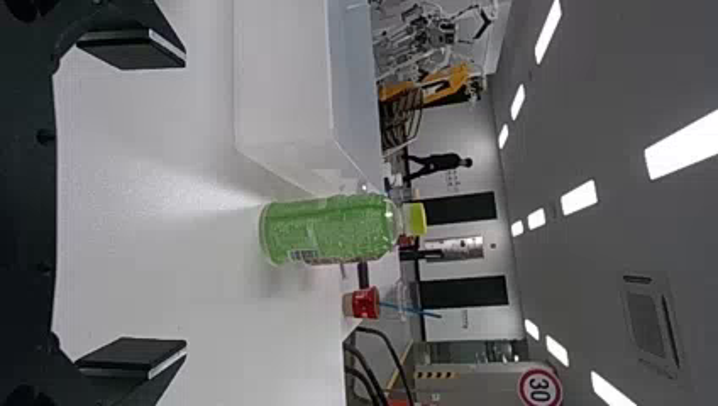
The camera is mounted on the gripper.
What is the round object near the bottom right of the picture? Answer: It is a round sign with a red border and the number 30 on it.
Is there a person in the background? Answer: Yes, a person in dark clothes can be seen in the background.
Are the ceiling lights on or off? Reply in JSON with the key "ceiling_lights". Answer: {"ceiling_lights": "on"}
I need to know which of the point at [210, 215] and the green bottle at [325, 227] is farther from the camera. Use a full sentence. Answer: Between the point at [210, 215] and the green bottle at [325, 227], the greater distance from the camera belongs to the green bottle at [325, 227].
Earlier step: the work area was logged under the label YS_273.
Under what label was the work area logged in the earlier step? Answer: The work area was logged under the label YS_273.
